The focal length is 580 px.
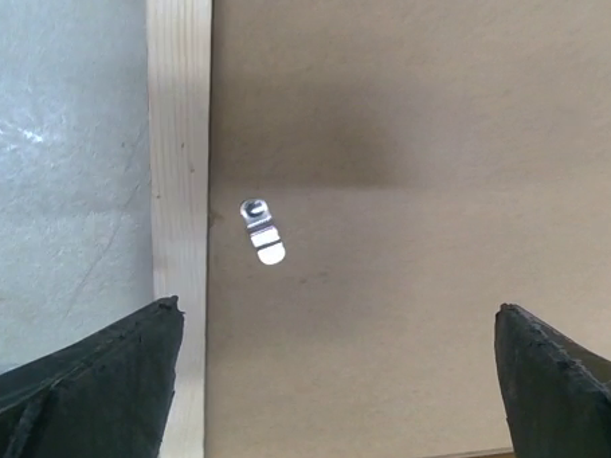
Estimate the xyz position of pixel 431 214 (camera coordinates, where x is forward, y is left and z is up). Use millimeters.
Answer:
(198, -44, 5)

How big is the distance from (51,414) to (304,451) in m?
0.176

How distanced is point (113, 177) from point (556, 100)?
14.2 cm

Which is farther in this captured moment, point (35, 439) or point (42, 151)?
point (42, 151)

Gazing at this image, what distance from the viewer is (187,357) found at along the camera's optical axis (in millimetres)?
211

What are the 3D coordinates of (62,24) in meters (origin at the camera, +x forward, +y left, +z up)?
(0.153, 0.061, 0.052)

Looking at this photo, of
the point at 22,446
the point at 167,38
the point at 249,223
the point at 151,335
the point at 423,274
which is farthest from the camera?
the point at 423,274

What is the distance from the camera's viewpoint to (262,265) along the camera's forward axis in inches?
7.78

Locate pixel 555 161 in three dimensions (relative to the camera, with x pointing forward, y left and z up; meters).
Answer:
(0.195, -0.089, 0.024)

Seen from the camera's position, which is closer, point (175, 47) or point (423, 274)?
point (175, 47)

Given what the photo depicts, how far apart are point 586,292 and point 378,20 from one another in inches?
5.70

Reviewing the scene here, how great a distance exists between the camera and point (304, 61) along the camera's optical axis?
166 millimetres

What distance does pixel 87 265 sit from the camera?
187 mm

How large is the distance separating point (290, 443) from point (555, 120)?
165mm

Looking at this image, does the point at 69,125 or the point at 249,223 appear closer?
the point at 69,125

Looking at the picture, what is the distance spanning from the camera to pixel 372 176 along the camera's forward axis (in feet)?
0.615

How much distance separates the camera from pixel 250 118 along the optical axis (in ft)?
0.564

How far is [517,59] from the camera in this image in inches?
6.87

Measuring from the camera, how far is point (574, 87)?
182 mm

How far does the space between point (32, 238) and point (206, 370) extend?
0.246ft

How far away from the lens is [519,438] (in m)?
0.121

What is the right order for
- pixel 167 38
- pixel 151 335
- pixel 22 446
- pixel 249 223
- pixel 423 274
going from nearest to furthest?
pixel 22 446 → pixel 151 335 → pixel 167 38 → pixel 249 223 → pixel 423 274

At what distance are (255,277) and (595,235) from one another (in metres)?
0.132
